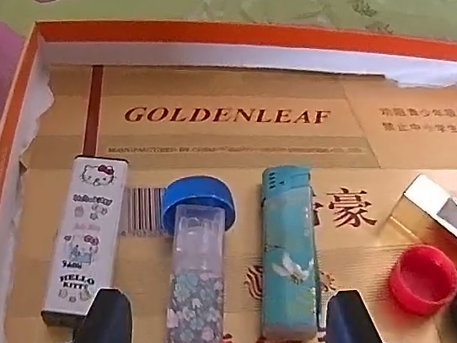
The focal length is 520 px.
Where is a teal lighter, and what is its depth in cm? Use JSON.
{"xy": [289, 255], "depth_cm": 20.9}
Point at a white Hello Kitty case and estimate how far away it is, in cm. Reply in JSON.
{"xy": [86, 239], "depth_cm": 20.1}
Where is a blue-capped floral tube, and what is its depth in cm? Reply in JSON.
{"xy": [196, 308], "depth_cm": 17.8}
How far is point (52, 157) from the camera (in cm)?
24.3
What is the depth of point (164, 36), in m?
0.292
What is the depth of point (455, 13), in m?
0.437
